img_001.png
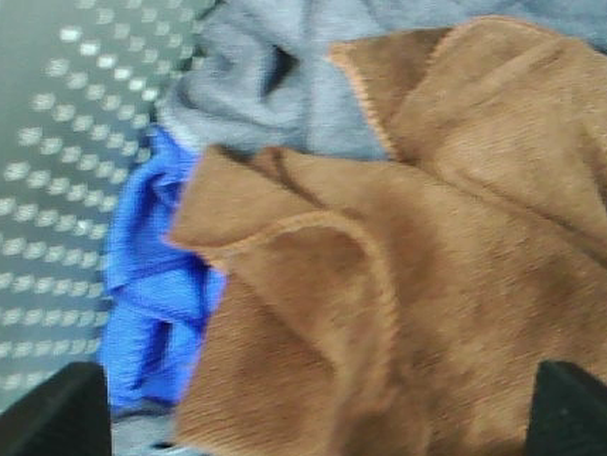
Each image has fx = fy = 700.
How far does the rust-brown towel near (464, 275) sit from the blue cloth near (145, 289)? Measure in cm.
12.1cm

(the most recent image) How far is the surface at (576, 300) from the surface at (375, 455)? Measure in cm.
6.7cm

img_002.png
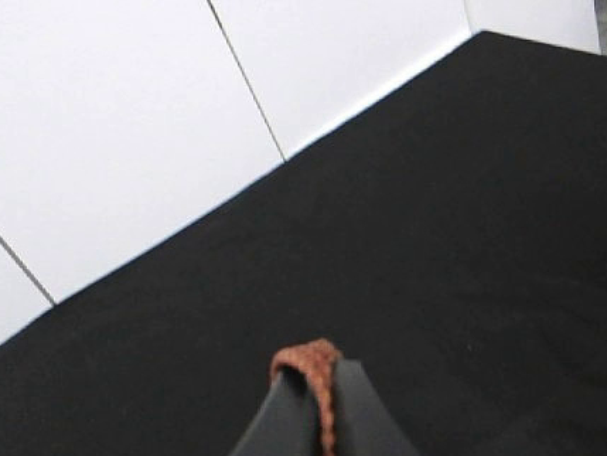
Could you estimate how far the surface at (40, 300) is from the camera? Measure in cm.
99.1cm

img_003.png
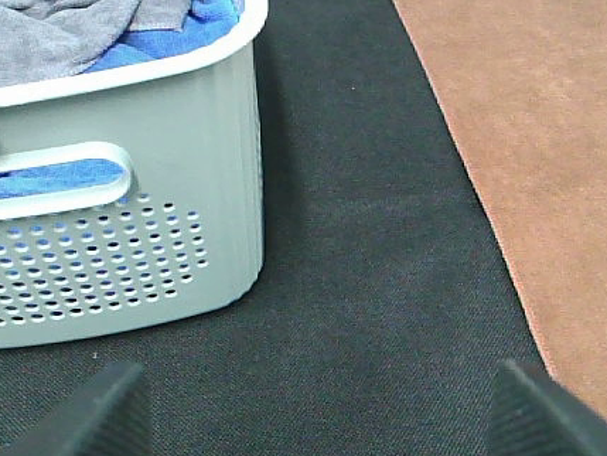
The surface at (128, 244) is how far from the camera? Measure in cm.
35.8cm

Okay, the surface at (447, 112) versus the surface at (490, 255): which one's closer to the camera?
The surface at (490, 255)

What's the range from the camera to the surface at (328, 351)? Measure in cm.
41.2cm

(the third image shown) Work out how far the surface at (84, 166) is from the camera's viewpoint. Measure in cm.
34.6cm

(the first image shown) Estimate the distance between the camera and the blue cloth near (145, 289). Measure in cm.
25.6cm

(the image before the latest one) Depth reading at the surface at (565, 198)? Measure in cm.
78.0cm

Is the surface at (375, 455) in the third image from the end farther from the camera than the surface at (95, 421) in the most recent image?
Yes

